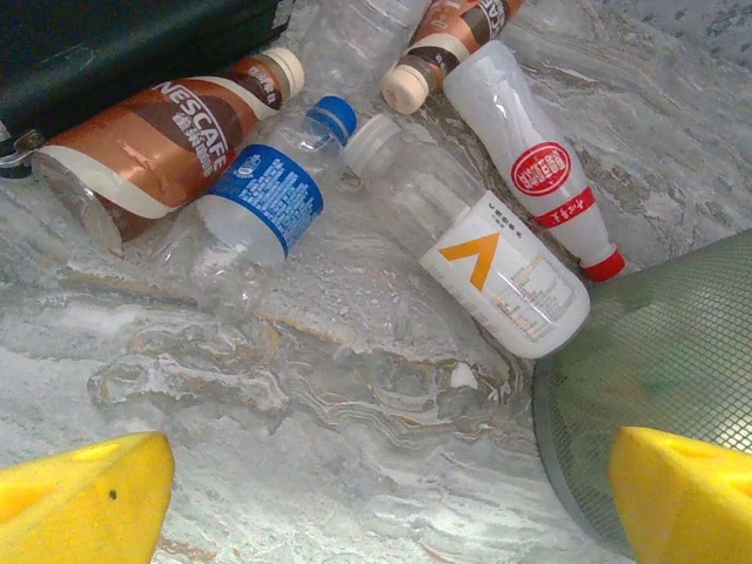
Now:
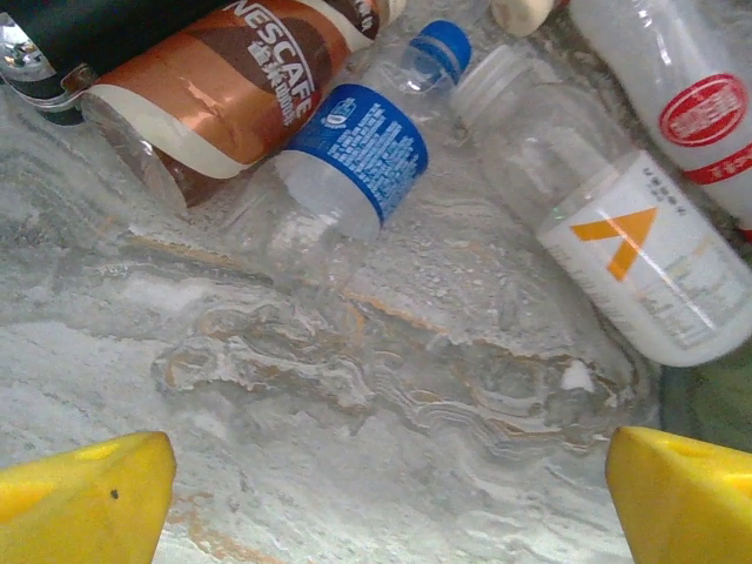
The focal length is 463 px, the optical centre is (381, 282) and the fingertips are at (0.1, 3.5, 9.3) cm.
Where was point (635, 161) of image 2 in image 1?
[481, 197]
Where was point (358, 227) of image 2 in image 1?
[266, 254]
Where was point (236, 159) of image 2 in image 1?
[164, 202]
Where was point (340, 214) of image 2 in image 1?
[250, 243]
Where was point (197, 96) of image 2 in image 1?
[131, 154]
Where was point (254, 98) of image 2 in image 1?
[178, 155]
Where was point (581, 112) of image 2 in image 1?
[443, 162]
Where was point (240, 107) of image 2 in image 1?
[166, 162]
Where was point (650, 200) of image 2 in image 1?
[494, 226]
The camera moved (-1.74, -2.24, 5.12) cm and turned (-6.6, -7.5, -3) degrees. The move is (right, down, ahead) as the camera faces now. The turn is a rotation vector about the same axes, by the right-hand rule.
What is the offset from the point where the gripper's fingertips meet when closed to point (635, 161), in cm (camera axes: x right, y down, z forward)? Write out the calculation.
In image 1: (481, 197)
Lens distortion: small
Without the rotation = (481, 197) rotated by (6.6, 7.5, 3) degrees = (557, 143)
Parallax in x = 557 - 635 = -78 px
Pixels from centre = 557 - 381 = 176 px
Depth = (focal length * move right - pixels from centre * move ahead) / parallax = (463 * (-1.74) - 176 * 5.12) / (-78) = (-805.62 - 901.12) / (-78) = -1706.74 / (-78) = 21.9 cm
Right of the camera = (x - centre x) * depth / focal length = (635 - 381) * 21.9 / 463 = 12.0 cm
Down from the camera = (y - centre y) * depth / focal length = (161 - 282) * 21.9 / 463 = -5.7 cm
Offset = (right, down, depth) - fingertips = (12.0, -5.7, 21.9) - (0.1, 3.5, 9.3) = (11.9, -9.2, 12.6) cm
Between the fingers? no
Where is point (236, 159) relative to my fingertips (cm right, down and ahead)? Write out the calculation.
In image 1: (164, 202)
Lens distortion: small
Without the rotation = (164, 202) rotated by (6.6, 7.5, 3) degrees = (235, 142)
Parallax in y = 142 - 159 = -17 px
Pixels from centre = 142 - 282 = -140 px
Depth = (focal length * move down - pixels from centre * move ahead) / parallax = (463 * (-2.24) - (-140) * 5.12) / (-17) = (-1037.12 - (-716.8)) / (-17) = -320.32 / (-17) = 18.8 cm
Right of the camera = (x - centre x) * depth / focal length = (236 - 381) * 18.8 / 463 = -5.9 cm
Down from the camera = (y - centre y) * depth / focal length = (159 - 282) * 18.8 / 463 = -5.0 cm
Offset = (right, down, depth) - fingertips = (-5.9, -5.0, 18.8) - (0.1, 3.5, 9.3) = (-6.0, -8.5, 9.5) cm
Between the fingers? no
